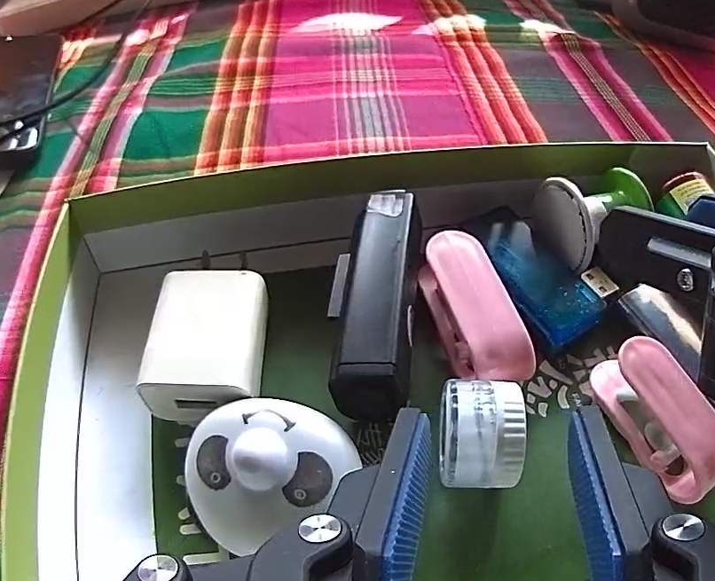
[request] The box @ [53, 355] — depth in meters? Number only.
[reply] 0.142
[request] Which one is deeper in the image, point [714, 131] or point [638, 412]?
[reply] point [714, 131]
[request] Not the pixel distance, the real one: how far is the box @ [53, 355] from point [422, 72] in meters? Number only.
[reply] 0.227
